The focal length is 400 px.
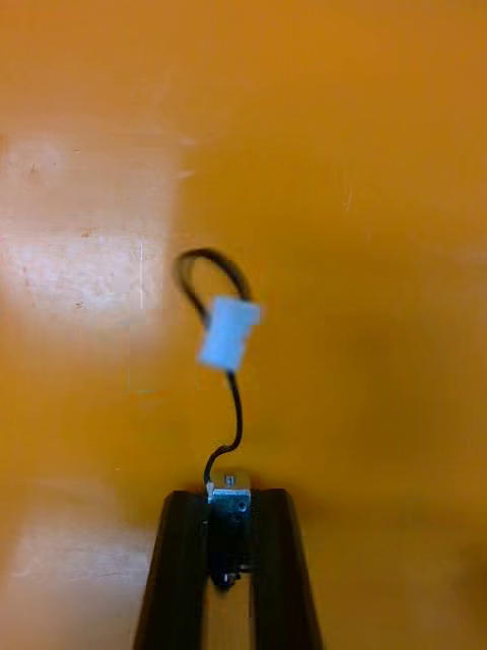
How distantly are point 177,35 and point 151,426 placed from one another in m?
0.098

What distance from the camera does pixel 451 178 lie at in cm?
9.8

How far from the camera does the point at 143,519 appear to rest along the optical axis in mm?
106

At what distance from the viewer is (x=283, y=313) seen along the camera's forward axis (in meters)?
0.101

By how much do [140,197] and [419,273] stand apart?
2.86 inches

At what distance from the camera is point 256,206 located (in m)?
0.099

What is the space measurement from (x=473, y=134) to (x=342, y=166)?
33mm

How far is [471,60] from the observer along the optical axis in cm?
9.6

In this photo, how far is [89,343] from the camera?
10.3cm

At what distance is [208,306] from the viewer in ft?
0.332

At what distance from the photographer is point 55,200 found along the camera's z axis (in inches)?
3.96

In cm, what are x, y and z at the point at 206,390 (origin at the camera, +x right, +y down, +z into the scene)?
(-0.7, 1.9, 10.3)

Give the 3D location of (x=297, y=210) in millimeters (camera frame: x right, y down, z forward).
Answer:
(16, -26, 99)

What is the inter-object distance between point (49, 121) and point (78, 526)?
10.6cm

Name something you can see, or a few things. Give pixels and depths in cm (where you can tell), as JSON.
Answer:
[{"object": "thin black cable", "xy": [238, 417]}, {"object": "white plastic connector", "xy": [228, 334], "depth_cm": 10.1}]
